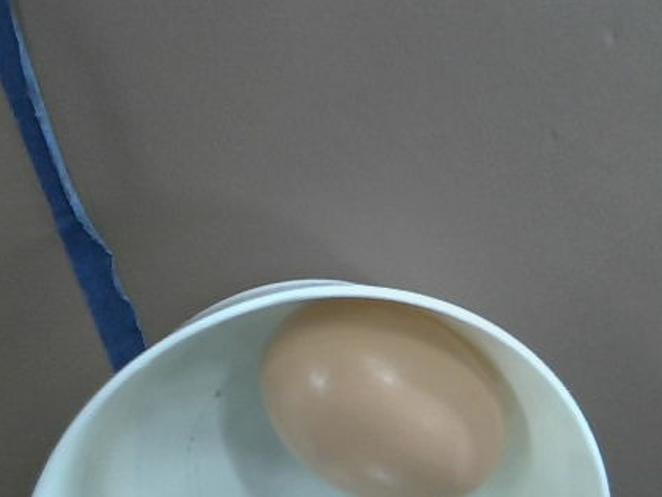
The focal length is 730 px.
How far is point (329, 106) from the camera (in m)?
0.181
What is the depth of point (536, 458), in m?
0.176
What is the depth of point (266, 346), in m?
0.172
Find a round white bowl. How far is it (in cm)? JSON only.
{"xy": [540, 430], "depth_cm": 17.3}
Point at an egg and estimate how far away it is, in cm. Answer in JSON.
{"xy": [382, 400], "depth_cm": 15.5}
